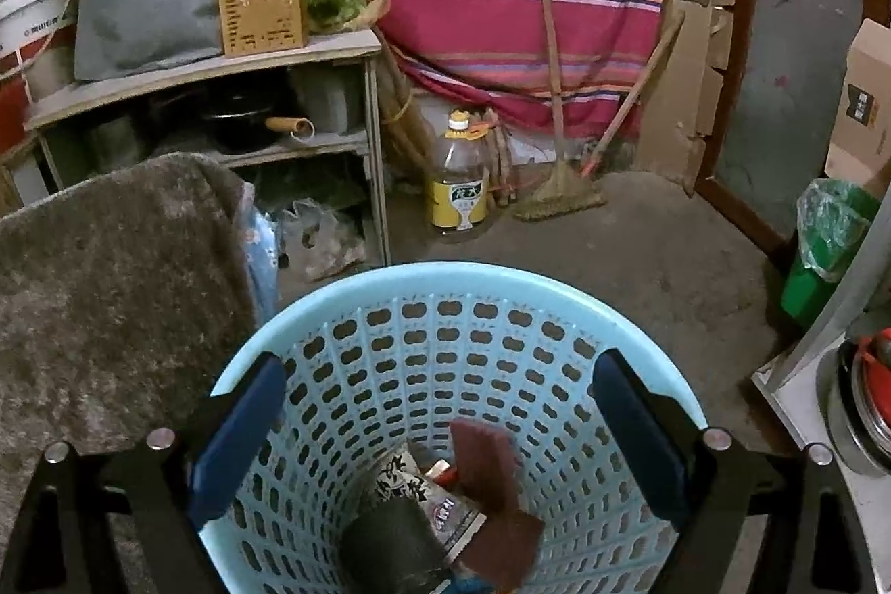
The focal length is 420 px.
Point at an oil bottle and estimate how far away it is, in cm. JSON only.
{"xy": [455, 162], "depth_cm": 101.6}
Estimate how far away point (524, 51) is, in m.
1.115
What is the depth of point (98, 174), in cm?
71.4
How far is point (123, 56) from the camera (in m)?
0.629
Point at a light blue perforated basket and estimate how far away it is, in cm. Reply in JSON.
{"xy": [388, 354], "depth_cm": 27.7}
